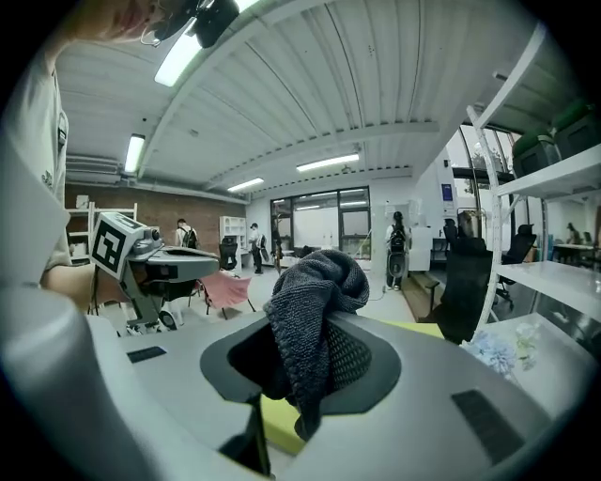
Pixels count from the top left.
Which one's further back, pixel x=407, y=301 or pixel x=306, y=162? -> Pixel x=306, y=162.
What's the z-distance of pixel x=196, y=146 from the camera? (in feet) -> 6.6 feet.
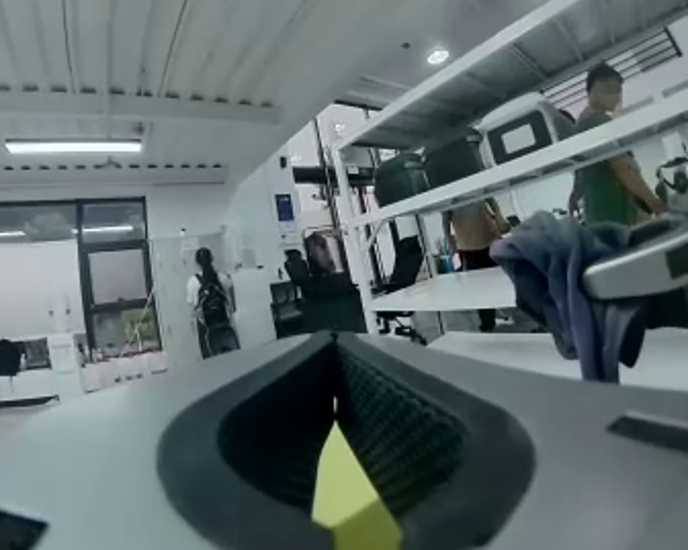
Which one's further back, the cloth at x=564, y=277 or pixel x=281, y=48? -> Pixel x=281, y=48.
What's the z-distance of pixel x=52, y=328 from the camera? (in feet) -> 9.4 feet.
